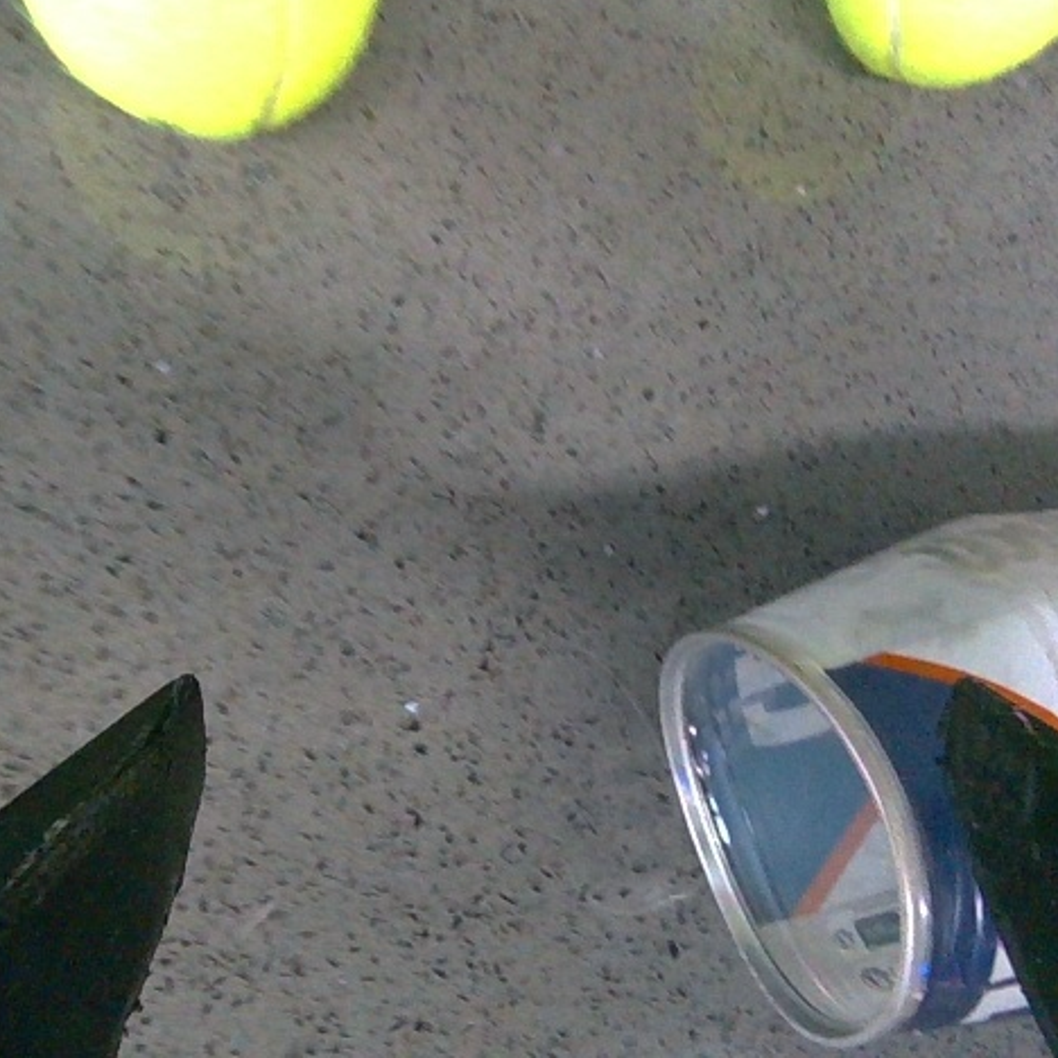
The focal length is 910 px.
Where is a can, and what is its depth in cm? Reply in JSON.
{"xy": [952, 606], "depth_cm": 17.6}
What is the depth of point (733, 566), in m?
0.22
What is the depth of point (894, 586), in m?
0.18
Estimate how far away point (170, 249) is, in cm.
18.8
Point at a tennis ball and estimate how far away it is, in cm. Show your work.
Pixel: (200, 53)
Opposite edges: (57, 55), (356, 55)
Span in pixels = 356 - 57 = 299 px
Physical span ≈ 5.5 cm
Distance from the camera = focal length × physical span / span in pixels = 910 × 5.5 / 299 = 16.7 cm
